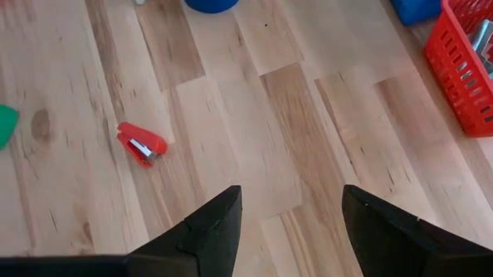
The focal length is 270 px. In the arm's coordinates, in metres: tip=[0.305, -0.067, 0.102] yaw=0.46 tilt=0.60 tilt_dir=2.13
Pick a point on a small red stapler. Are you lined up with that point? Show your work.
Small red stapler: at (142, 143)
Where the gripper would land if lowered straight down: (292, 207)
Offset right in the picture ~ -0.120 m
Offset up in the picture ~ 0.050 m
Picture right, in the arm's axes = (cos(yaw), sin(yaw)) = (cos(0.46), sin(0.46)) = (0.896, 0.444)
Picture up, in the arm's axes = (-sin(yaw), cos(yaw)) = (-0.444, 0.896)
Move = offset right * picture right + offset up * picture up = -0.120 * (0.896, 0.444) + 0.050 * (-0.444, 0.896) = (-0.130, -0.008) m
Target = tip + move = (0.305, -0.067) + (-0.130, -0.008) = (0.175, -0.075) m
Distance to move = sqrt((-0.130)**2 + (-0.008)**2) = 0.130 m
Lined up (within 0.02 m)? 0.130 >= 0.02, so no
